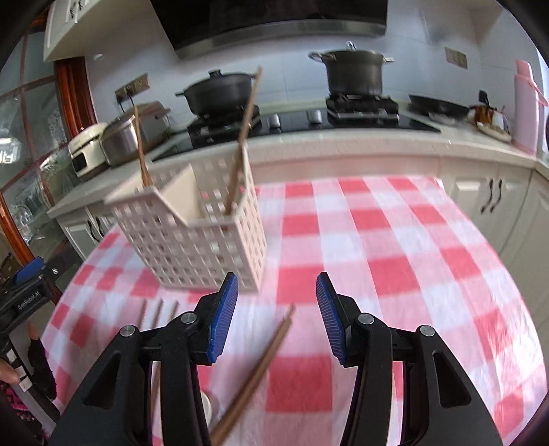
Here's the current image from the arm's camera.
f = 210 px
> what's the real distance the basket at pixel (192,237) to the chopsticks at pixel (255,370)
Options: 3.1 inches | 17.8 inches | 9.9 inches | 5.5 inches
5.5 inches
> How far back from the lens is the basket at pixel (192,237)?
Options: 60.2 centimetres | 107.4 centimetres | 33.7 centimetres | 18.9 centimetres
18.9 centimetres
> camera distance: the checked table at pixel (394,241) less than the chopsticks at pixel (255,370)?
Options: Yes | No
No
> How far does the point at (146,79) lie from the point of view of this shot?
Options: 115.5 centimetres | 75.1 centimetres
75.1 centimetres
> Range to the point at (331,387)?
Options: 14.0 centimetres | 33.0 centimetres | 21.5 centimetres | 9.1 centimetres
14.0 centimetres
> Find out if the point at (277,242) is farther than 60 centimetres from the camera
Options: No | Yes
No
